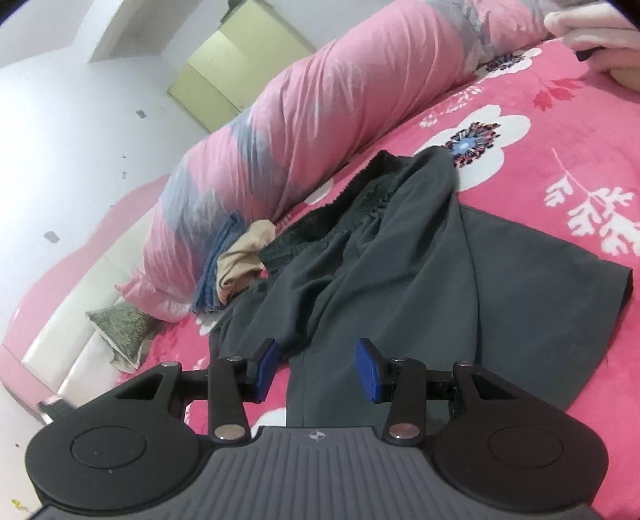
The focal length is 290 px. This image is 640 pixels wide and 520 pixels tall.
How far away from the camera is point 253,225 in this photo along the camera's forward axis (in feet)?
2.26

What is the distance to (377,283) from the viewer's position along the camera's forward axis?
0.954 ft

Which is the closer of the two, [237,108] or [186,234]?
[186,234]

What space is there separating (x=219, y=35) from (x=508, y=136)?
7.347ft

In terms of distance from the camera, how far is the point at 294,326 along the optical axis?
1.012 feet

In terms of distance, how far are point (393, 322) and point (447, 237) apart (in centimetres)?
9.9

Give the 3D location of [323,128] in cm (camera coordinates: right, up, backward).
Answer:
(1.4, 32.3, -60.9)

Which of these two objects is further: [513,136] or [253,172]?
[253,172]

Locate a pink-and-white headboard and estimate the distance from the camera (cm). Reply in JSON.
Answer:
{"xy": [79, 280], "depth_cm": 97.5}

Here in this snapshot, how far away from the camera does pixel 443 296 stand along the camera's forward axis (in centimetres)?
22.3

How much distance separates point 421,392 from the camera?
73mm

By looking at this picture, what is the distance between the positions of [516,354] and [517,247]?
94 mm

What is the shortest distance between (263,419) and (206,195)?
22.84 inches

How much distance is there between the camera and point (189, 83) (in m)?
1.85

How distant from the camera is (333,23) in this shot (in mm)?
1718

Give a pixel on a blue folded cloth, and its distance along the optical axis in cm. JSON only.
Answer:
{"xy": [209, 268], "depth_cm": 63.7}

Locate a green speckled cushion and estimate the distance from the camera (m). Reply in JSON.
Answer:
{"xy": [121, 328], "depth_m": 0.859}

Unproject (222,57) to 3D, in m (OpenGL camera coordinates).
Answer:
(-0.706, 1.598, -1.699)

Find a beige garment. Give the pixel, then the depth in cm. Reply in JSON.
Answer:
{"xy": [243, 260], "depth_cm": 62.9}

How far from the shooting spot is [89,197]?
1.19 meters
